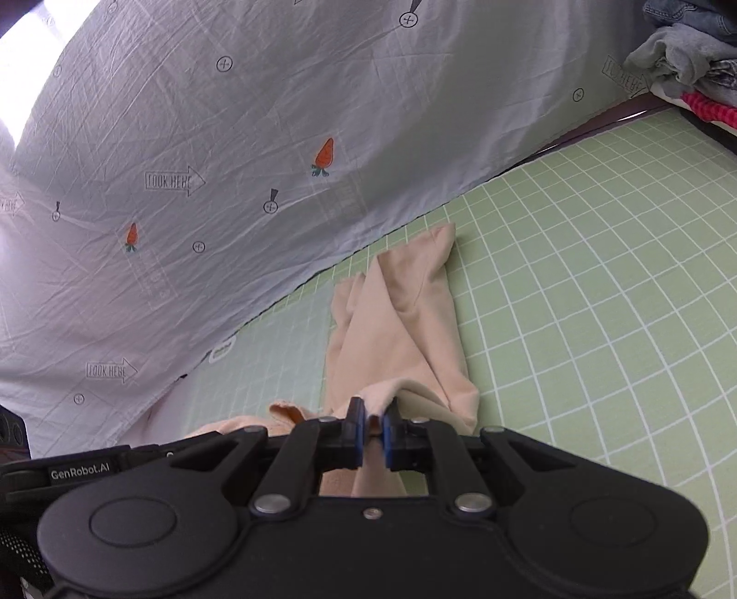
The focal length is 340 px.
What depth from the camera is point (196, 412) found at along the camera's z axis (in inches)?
23.42

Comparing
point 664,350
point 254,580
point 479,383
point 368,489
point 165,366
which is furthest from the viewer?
point 165,366

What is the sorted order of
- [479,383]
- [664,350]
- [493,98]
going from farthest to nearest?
[493,98], [479,383], [664,350]

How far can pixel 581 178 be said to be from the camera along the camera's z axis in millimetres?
398

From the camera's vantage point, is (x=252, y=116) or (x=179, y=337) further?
(x=179, y=337)

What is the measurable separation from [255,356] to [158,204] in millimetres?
377

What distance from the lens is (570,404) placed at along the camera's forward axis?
24.1 centimetres

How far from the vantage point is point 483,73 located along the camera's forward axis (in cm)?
40.1

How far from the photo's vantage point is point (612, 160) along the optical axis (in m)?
0.380

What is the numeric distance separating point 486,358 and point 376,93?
41.4 cm

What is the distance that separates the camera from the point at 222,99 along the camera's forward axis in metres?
0.436

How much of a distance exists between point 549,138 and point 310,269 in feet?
1.663

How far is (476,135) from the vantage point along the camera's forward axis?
484mm

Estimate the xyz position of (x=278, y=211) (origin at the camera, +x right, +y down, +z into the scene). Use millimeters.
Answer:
(-181, -201, 595)

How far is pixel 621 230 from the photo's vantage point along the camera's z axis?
0.306 meters

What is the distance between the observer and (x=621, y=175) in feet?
1.157

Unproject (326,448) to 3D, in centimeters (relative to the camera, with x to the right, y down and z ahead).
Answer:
(-1.4, 3.6, 9.0)

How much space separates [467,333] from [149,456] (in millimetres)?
314

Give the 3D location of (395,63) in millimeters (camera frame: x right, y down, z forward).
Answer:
(29, -377, 402)

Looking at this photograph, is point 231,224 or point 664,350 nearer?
point 664,350

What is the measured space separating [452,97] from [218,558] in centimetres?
56.1

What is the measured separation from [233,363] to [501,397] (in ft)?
1.696

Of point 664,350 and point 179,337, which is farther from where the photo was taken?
point 179,337
